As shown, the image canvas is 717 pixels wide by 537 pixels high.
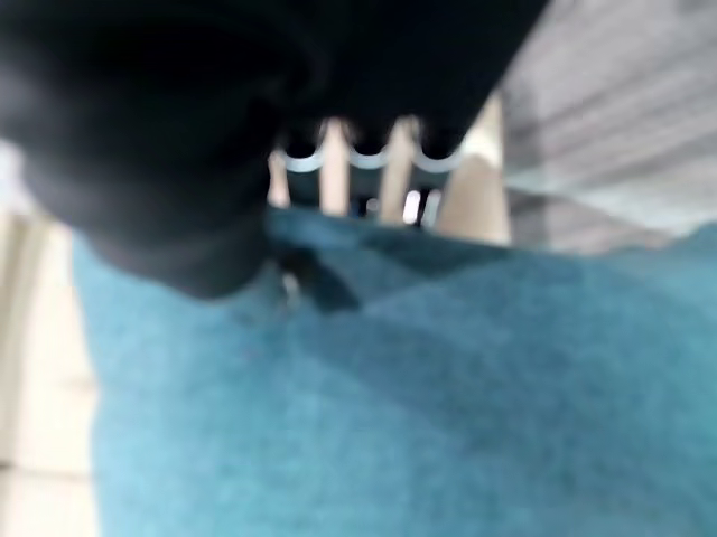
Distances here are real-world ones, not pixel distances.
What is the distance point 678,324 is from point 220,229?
0.509 ft

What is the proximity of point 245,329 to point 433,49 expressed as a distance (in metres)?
0.094

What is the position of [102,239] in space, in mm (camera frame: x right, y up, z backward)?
(-48, 9, -71)

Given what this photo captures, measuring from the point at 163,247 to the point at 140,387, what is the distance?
0.075 metres

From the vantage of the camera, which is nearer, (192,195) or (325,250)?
(192,195)

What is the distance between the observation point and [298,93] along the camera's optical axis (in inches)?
2.54

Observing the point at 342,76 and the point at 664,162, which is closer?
the point at 342,76

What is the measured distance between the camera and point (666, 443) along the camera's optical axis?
0.112 m

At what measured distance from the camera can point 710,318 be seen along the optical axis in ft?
0.405

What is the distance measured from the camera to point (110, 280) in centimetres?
11.9

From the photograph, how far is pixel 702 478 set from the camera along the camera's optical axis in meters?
0.104

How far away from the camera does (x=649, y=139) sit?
1.654 ft

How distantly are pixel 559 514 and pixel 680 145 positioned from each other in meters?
0.601

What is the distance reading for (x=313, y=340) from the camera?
13.1cm

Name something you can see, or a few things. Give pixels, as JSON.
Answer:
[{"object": "blue cushion", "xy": [448, 404]}]

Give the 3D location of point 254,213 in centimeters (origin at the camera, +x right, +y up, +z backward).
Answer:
(-1.9, 1.6, -7.7)

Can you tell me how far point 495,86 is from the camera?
0.077m

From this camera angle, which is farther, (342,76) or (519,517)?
(519,517)
